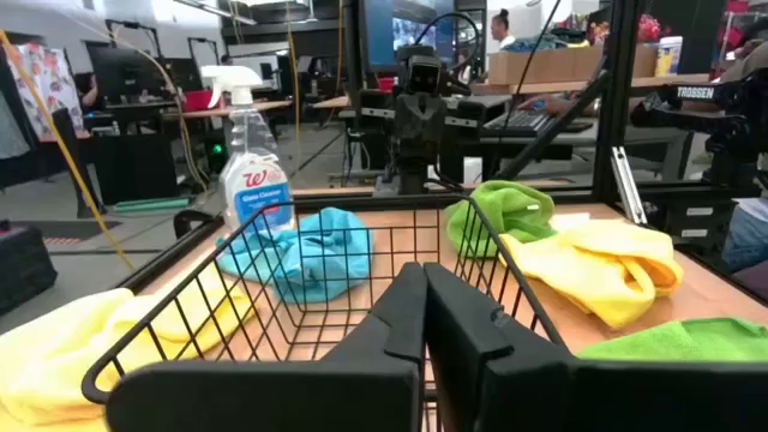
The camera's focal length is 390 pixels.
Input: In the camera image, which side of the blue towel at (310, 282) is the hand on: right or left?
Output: right
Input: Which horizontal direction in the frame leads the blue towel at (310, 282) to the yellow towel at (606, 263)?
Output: right
